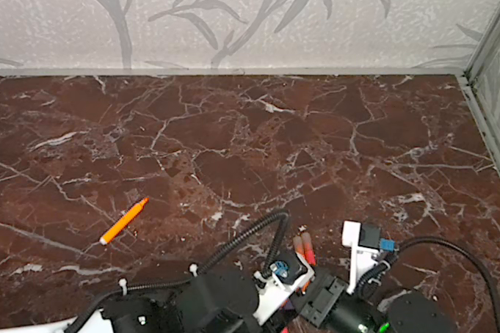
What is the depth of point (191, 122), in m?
1.155
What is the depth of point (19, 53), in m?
1.238
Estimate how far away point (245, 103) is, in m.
1.189
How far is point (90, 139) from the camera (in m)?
1.119
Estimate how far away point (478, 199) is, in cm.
102.9
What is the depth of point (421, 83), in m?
1.231
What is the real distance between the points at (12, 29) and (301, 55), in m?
0.652
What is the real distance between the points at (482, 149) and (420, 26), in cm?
29.5
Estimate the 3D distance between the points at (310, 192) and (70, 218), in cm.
45.8
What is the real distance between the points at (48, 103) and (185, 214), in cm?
41.4
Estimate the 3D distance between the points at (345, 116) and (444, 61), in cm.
31.1
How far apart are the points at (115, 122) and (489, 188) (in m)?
0.758
